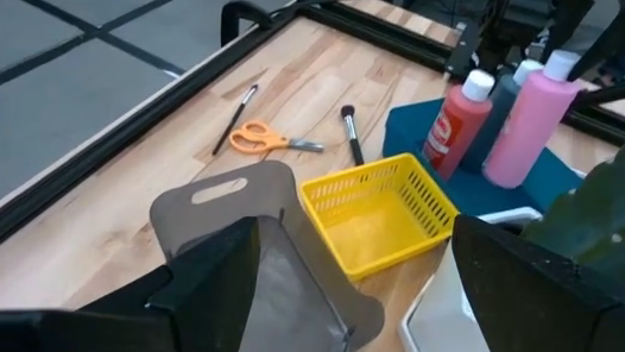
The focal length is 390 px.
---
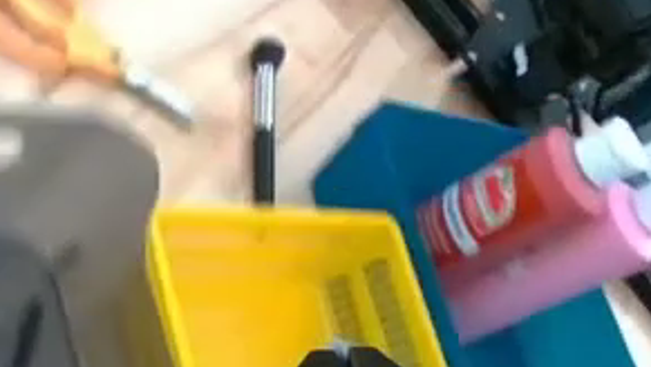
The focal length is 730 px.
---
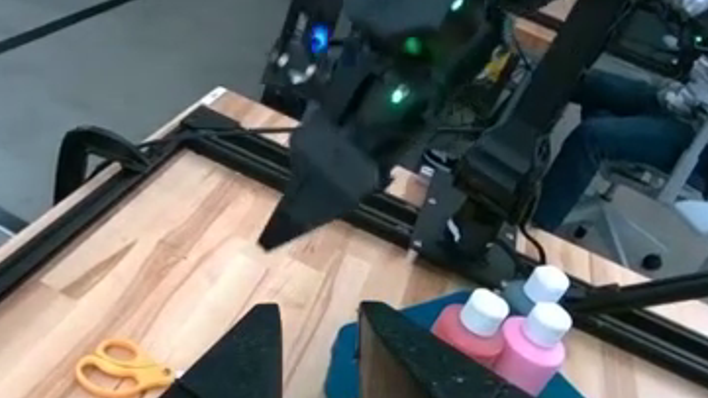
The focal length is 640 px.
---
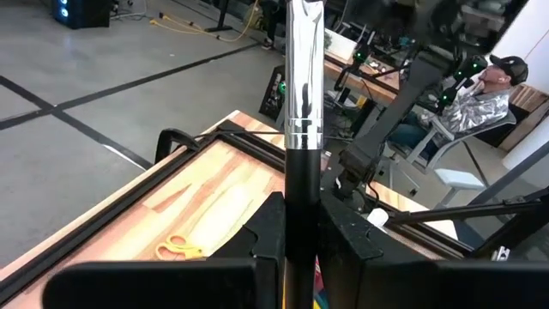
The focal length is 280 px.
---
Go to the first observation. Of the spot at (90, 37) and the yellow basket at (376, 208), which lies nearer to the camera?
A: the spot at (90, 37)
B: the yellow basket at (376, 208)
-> B
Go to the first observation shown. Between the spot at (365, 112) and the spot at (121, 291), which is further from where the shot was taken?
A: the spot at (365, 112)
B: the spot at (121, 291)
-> A
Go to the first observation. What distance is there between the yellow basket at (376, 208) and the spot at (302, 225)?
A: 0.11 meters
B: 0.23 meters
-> A
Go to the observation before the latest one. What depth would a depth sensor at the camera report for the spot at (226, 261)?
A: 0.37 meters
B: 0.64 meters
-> B
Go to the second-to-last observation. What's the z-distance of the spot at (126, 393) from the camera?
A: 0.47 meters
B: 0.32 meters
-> A
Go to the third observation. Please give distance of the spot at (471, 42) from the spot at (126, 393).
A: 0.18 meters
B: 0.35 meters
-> B
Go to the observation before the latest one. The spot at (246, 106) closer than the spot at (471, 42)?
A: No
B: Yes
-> A
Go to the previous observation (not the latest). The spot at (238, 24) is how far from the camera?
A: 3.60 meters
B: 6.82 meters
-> A
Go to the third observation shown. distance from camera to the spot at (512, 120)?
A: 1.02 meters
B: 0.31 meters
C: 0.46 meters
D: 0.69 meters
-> D
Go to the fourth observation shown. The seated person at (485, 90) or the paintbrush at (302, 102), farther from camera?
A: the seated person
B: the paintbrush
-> A
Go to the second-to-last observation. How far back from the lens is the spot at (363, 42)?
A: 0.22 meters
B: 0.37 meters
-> B
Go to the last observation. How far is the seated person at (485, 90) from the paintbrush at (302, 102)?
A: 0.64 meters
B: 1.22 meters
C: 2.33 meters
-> C
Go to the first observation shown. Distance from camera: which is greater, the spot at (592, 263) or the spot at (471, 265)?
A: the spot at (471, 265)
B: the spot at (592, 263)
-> B
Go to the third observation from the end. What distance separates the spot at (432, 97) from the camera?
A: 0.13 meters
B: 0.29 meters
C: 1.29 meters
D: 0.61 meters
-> D
